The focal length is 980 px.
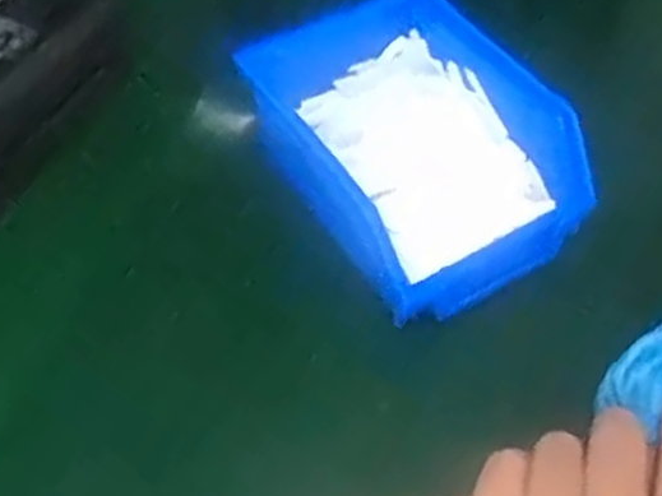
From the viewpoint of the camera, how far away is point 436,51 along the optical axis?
1.569ft

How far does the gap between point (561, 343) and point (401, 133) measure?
33.4 cm

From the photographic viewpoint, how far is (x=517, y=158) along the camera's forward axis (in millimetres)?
448

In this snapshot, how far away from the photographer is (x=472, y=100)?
457 millimetres

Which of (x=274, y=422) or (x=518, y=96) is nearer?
(x=518, y=96)

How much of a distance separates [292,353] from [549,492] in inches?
16.10

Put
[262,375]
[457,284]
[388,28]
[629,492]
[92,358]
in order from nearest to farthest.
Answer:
[629,492] → [457,284] → [388,28] → [92,358] → [262,375]

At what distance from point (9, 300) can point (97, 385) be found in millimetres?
76

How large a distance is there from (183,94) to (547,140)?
19.2 cm

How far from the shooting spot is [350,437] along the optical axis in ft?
2.344

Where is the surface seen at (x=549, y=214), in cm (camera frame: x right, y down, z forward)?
(9.7, -1.5, 43.0)

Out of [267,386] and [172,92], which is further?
[267,386]

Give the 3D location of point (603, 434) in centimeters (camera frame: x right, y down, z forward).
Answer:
(9.2, 6.3, 32.7)

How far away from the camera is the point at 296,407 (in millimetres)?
706

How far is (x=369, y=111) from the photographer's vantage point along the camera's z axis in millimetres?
462

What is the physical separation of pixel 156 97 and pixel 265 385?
0.257 meters

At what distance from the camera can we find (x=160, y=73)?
50.3 cm

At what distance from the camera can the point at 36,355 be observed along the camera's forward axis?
57.3 cm

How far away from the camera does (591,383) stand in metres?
0.732

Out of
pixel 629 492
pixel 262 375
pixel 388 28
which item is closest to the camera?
pixel 629 492

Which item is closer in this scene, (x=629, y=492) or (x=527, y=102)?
(x=629, y=492)

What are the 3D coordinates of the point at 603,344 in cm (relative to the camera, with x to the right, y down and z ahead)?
(20.8, 7.4, 73.9)
